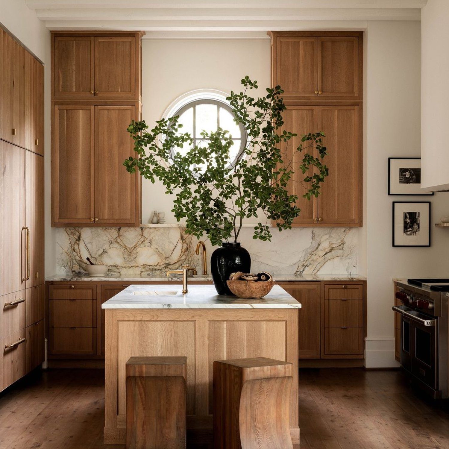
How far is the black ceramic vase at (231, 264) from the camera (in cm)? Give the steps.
Edges: (230, 242), (230, 295)
Physical span ≈ 36.5 cm
Span in the image = 295 − 242 = 53 px
Focal length ≈ 520 px
Distance from the camera = focal length × physical span / span in the image = 520 × 36.5 / 53 = 358.1 cm
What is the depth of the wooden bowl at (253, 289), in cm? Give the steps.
Edges: (226, 283), (275, 283)
Physical span ≈ 31.5 cm
Span in the image = 275 − 226 = 49 px
Distance from the camera = focal length × physical span / span in the image = 520 × 31.5 / 49 = 334.3 cm
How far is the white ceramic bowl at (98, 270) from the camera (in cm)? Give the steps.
Edges: (85, 269), (107, 269)
Physical span ≈ 23.4 cm
Span in the image = 107 − 85 = 22 px
Distance from the camera = focal length × physical span / span in the image = 520 × 23.4 / 22 = 553.1 cm
